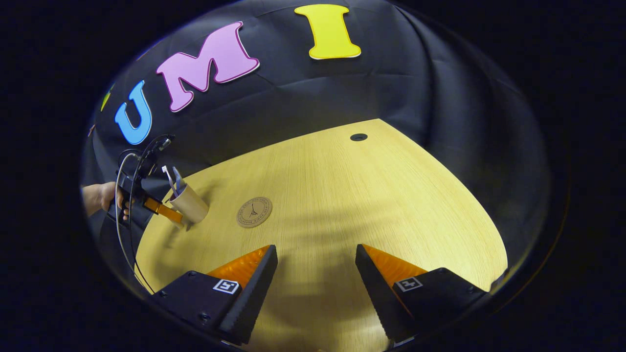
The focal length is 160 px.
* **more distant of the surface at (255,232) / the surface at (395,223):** the surface at (255,232)
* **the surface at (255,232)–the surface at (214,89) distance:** 49.5 centimeters
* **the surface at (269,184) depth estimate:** 38.9 centimeters
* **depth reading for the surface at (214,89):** 34.5 centimeters
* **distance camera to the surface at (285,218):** 28.5 centimeters
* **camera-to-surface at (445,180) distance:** 23.1 centimeters
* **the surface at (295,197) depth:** 32.4 centimeters
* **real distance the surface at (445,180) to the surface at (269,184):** 40.6 centimeters
